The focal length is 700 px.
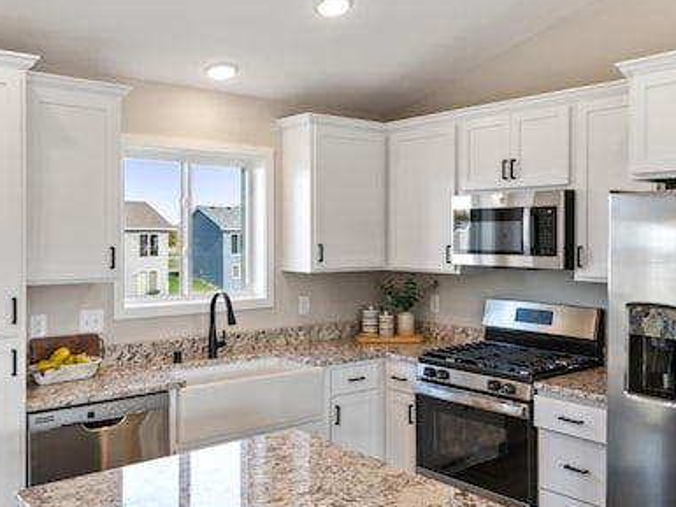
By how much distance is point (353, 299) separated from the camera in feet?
15.2

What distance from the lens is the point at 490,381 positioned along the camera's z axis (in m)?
3.29

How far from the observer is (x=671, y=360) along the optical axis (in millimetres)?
2515

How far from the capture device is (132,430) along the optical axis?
310 centimetres

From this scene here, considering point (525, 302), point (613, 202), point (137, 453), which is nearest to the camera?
point (613, 202)

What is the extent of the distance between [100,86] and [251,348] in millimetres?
1695

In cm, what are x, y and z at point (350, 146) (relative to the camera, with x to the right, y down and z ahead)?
(8, -64, 420)

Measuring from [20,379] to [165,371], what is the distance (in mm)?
776

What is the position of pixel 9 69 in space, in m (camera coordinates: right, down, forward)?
(-1.30, -0.73, 2.84)

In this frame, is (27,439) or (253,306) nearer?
(27,439)

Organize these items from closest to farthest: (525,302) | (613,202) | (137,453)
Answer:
(613,202)
(137,453)
(525,302)

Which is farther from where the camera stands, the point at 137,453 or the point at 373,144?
the point at 373,144

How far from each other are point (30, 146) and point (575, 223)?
8.24 ft

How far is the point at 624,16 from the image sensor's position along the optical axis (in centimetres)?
350

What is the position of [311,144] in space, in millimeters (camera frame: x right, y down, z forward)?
(-151, -630, 4061)

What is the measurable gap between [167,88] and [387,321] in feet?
6.33

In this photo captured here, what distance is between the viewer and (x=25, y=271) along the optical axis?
2899mm

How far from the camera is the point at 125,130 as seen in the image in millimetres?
3674

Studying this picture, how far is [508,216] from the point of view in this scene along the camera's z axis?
3585 millimetres

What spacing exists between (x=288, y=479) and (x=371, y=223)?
2.59 metres

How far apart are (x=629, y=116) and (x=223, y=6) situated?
1.85 meters

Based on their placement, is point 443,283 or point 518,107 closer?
point 518,107

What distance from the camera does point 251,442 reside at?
7.29 ft
